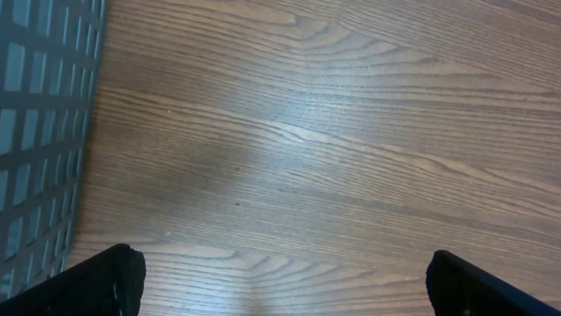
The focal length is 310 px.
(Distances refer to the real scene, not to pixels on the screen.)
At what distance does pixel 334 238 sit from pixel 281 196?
0.088 m

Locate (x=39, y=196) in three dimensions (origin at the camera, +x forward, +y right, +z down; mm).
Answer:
(228, -180, 28)

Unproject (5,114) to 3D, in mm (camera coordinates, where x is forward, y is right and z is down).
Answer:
(169, -154, -24)

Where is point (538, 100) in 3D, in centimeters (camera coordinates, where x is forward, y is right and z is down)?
(40.1, 34.7, -7.8)

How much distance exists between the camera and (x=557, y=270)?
443mm

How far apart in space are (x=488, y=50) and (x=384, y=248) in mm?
287

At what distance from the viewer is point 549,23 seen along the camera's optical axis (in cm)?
38.9

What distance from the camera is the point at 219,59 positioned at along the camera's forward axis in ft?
1.110

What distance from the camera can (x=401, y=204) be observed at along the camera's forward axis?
393 mm

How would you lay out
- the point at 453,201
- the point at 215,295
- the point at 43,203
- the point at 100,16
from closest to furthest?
1. the point at 43,203
2. the point at 100,16
3. the point at 215,295
4. the point at 453,201

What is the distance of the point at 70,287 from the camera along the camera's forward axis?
68 millimetres

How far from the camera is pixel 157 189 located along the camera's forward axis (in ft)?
1.142

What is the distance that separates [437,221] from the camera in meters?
0.404

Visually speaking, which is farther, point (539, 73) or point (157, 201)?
point (539, 73)

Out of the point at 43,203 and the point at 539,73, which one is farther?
the point at 539,73

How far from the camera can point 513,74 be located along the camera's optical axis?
39.1cm

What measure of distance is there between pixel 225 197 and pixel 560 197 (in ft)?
1.537

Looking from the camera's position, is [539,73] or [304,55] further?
[539,73]

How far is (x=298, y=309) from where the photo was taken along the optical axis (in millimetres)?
393

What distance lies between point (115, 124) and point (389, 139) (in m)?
0.320

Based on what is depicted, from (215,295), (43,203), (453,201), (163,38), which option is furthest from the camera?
(453,201)

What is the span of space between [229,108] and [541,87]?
412 mm

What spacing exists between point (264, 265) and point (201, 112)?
20.0 centimetres
